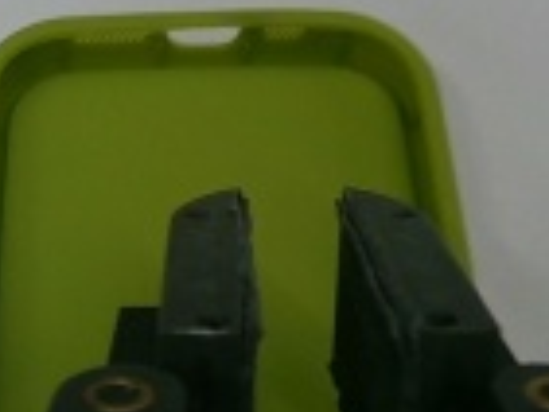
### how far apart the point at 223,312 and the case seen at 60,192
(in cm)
That's roughly 7 cm.

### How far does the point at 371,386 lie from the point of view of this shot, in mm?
Roughly 84 mm from the viewpoint.

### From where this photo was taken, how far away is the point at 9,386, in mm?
Maybe 124 mm.

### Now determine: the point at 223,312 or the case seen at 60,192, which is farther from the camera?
The more distant is the case seen at 60,192.

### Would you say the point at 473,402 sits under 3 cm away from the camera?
No.

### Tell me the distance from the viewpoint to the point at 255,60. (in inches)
The point at 255,60 sits about 6 in away.

